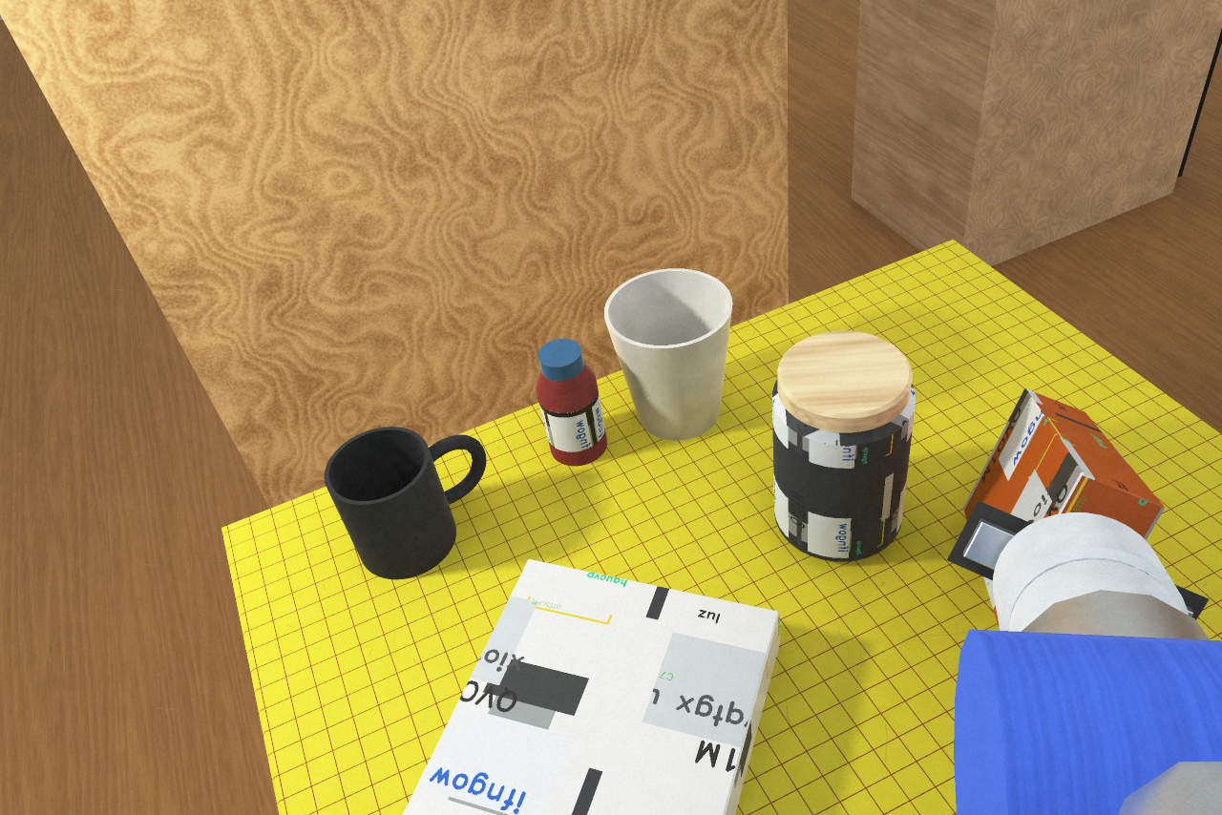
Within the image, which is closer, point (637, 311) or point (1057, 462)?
point (1057, 462)

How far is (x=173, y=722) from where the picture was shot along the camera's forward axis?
135.2 centimetres

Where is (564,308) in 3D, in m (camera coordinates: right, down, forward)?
(-0.052, -0.110, 1.115)

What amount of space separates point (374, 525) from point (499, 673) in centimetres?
13.2

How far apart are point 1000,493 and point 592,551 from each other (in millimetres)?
260

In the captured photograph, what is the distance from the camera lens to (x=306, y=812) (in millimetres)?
560

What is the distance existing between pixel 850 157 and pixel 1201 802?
2.077 m

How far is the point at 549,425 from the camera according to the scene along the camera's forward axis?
0.709 meters

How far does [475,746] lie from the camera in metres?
0.540

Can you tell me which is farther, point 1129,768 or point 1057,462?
point 1057,462

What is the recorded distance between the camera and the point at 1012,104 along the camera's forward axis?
1615 millimetres

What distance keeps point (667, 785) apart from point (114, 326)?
1910 millimetres

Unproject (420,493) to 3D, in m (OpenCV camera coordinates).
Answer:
(-0.122, 0.055, 0.637)

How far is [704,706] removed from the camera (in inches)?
21.27

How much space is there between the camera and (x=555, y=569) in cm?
62.1

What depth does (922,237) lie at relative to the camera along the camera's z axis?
1.876 m

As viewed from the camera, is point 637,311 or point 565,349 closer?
point 565,349
